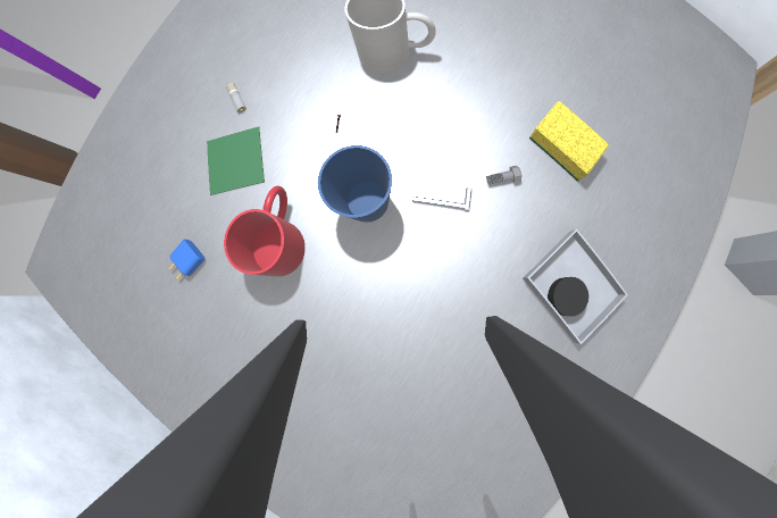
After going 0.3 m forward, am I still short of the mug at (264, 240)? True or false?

True.

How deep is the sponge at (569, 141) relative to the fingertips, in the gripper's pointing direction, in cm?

35.1 cm in the pointing direction.

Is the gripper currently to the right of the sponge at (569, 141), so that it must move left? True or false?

False.

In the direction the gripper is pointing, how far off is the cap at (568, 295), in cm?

Approximately 30.7 cm.

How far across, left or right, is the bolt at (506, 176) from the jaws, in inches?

My estimate is 6.5 in to the right.

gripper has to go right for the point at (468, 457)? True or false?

True.

